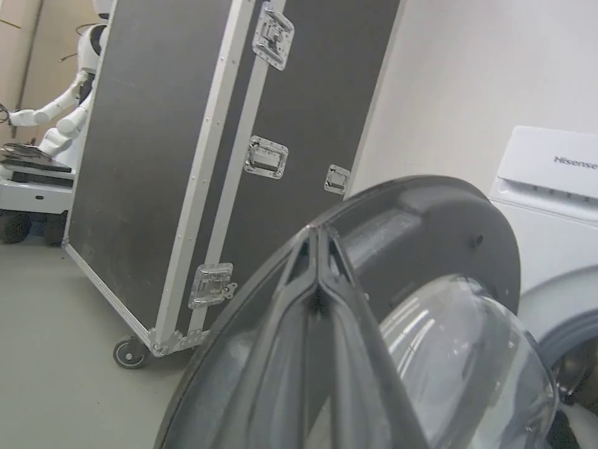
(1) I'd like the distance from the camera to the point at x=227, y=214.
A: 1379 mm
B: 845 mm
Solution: B
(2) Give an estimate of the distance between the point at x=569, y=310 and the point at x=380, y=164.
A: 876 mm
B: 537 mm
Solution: A
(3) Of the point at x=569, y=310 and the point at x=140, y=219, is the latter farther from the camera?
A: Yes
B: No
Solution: A
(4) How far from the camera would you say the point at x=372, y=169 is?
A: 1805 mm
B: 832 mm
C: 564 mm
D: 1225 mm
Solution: D
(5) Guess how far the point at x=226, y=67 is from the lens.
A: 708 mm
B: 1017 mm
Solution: A
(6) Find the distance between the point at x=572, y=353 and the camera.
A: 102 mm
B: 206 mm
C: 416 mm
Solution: C
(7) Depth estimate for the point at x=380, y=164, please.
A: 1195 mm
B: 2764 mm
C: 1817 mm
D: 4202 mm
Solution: A
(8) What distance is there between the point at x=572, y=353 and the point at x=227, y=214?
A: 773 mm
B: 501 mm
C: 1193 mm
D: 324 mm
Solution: A
